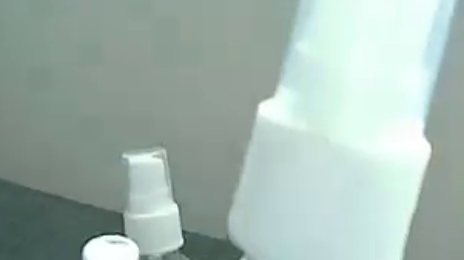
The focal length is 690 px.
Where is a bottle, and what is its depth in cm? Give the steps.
Pixel: (151, 217)
Opposite edges: (126, 229), (180, 215)
Apparent size = √((180 − 126)² + (229 − 215)²) = 56 px
True size ≈ 2.1 cm
Depth = focal length × true size / apparent size = 690 × 2.1 / 56 = 25.9 cm
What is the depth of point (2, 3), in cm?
45.6
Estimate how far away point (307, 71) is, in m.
0.085
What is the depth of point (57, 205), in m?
0.490
